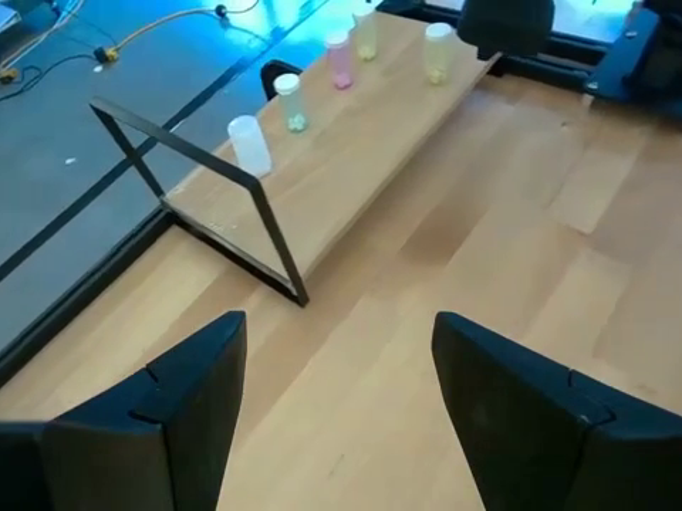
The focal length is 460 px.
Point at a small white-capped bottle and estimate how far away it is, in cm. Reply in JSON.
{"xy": [287, 80], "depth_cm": 48.7}
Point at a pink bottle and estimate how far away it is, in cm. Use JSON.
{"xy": [338, 40], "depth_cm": 52.2}
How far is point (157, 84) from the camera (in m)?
2.27
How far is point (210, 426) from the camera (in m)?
0.08
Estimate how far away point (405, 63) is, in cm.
55.9
